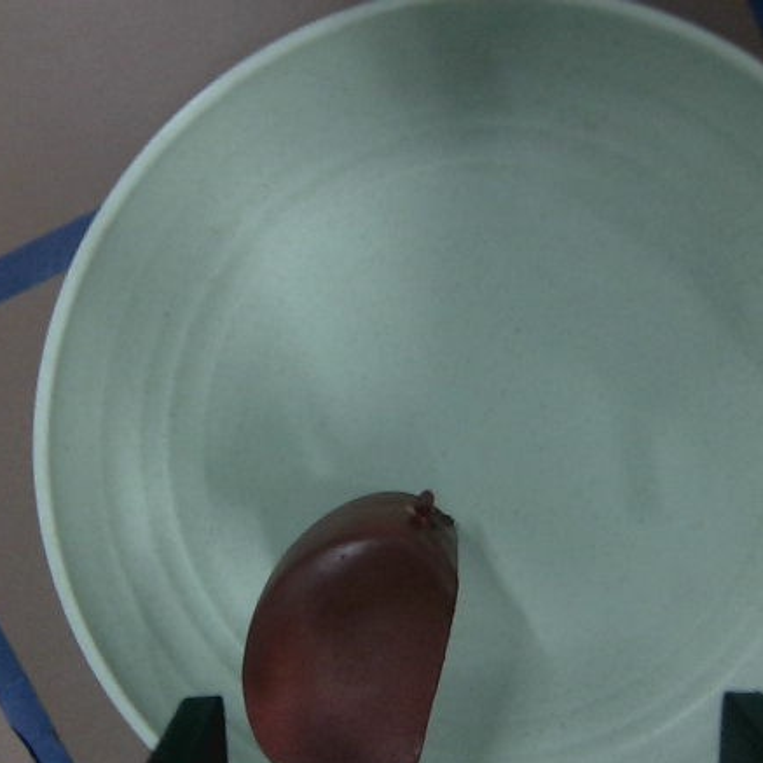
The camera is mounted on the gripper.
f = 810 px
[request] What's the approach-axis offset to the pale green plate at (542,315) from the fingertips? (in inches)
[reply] 1.6in
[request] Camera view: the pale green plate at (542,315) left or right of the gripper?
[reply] Right
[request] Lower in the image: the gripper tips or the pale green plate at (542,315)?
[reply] The gripper tips
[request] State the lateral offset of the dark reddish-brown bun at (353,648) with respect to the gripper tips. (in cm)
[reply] Left by 2.3cm
